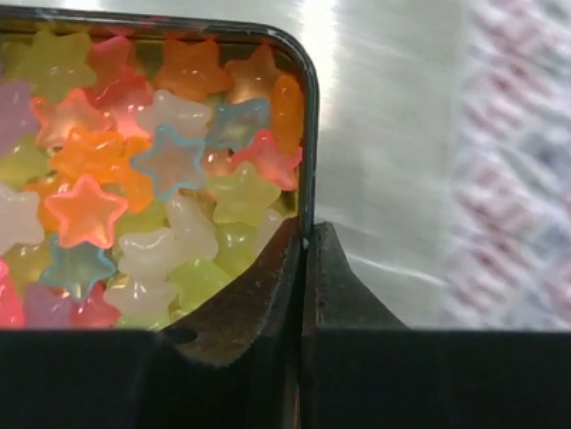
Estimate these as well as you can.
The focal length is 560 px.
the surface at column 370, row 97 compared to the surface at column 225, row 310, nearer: The surface at column 225, row 310
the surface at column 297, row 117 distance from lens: 0.16 metres
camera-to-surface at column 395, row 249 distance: 0.19 metres
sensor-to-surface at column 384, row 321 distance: 0.08 metres
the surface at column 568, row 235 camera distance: 0.19 metres
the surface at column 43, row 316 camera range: 0.17 metres
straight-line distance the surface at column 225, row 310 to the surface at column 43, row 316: 0.10 metres
